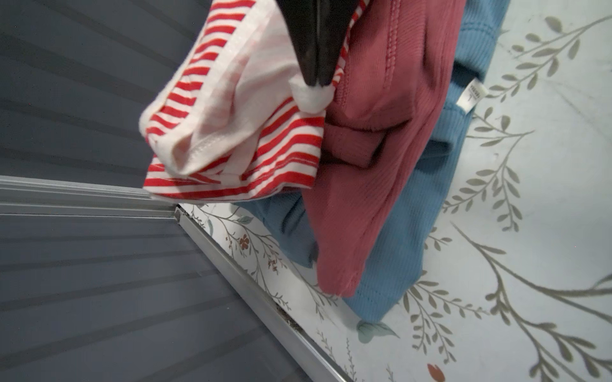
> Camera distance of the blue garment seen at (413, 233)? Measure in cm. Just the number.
11.7
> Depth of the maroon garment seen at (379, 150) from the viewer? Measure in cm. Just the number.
10.6
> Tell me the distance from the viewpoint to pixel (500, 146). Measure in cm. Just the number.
10.7
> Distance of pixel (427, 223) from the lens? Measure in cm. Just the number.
11.7
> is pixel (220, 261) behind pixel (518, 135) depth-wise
yes
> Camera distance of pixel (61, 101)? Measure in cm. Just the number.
29.4
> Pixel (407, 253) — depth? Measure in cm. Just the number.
11.4
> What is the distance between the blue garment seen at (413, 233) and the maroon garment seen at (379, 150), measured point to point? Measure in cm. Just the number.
4.7
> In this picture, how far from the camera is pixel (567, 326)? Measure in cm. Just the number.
8.8
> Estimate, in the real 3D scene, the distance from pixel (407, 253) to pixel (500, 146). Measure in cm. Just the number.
6.8
